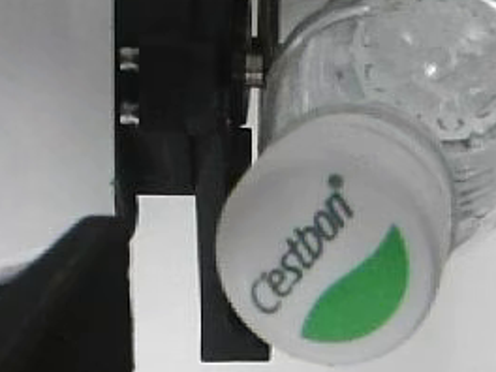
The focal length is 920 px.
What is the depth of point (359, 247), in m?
0.118
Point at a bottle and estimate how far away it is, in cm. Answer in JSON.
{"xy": [448, 94], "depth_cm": 17.6}
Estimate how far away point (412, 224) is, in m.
0.118
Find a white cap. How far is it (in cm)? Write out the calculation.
Location: (339, 220)
Endpoints: (296, 356), (373, 113)
Span in the image = sqrt((373 - 296)^2 + (356 - 113)^2) = 255 px
True span ≈ 3.5 cm
Depth = focal length * true span / span in the image = 920 * 3.5 / 255 = 12.6 cm
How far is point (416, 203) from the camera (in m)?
0.120
